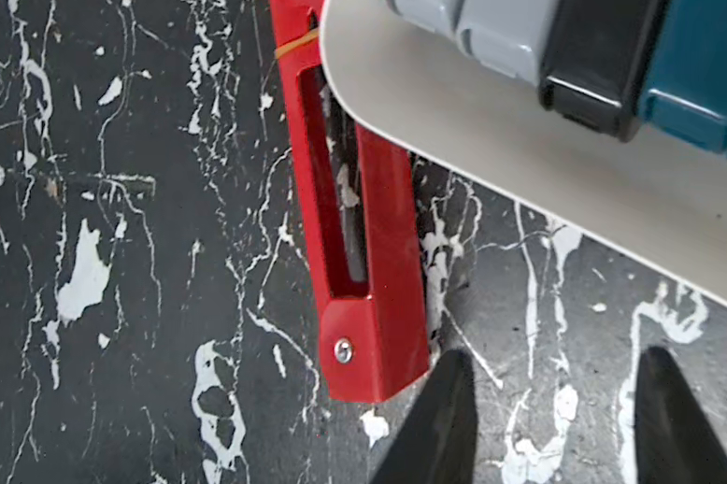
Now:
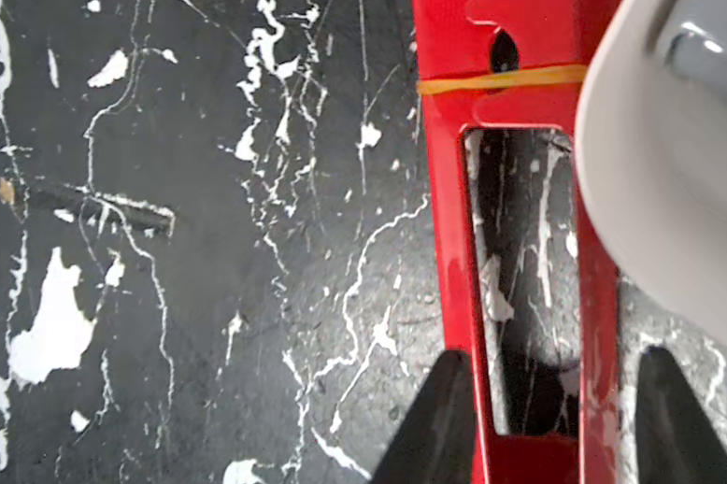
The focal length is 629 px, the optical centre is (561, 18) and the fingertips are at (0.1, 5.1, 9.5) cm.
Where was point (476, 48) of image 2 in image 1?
[298, 22]
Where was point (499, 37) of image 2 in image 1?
[313, 14]
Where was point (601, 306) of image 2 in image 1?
[381, 165]
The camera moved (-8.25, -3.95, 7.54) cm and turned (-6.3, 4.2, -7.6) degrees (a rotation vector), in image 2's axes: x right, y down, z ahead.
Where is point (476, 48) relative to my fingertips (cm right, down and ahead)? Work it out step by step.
In image 1: (298, 22)
Lens distortion: small
Corrected for the turn = (298, 22) rotated by (6.3, -4.2, 7.6) degrees = (246, -88)
Shift in x = 246 - 476 = -230 px
Pixels from centre = 246 - 561 = -315 px
Depth = (focal length × move right - pixels from centre × move ahead) / shift = (629 × (-8.25) - (-315) × 7.54) / (-230) = (-5189.25 - (-2375.1)) / (-230) = -2814.15 / (-230) = 12.2 cm
Right of the camera = (x - centre x) × depth / focal length = (476 - 561) × 12.2 / 629 = -1.6 cm
Down from the camera = (y - centre y) × depth / focal length = (48 - 18) × 12.2 / 629 = 0.6 cm
Offset = (right, down, depth) - fingertips = (-1.6, 0.6, 12.2) - (0.1, 5.1, 9.5) = (-1.7, -4.5, 2.7) cm
Between the fingers? no
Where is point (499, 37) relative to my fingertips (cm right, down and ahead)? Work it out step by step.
In image 1: (313, 14)
Lens distortion: small
Corrected for the turn = (313, 14) rotated by (6.3, -4.2, 7.6) degrees = (263, -94)
Shift in x = 263 - 499 = -236 px
Pixels from centre = 263 - 561 = -298 px
Depth = (focal length × move right - pixels from centre × move ahead) / shift = (629 × (-8.25) - (-298) × 7.54) / (-236) = (-5189.25 - (-2246.92)) / (-236) = -2942.33 / (-236) = 12.5 cm
Right of the camera = (x - centre x) × depth / focal length = (499 - 561) × 12.5 / 629 = -1.2 cm
Down from the camera = (y - centre y) × depth / focal length = (37 - 18) × 12.5 / 629 = 0.4 cm
Offset = (right, down, depth) - fingertips = (-1.2, 0.4, 12.5) - (0.1, 5.1, 9.5) = (-1.3, -4.7, 3.0) cm
Between the fingers? no
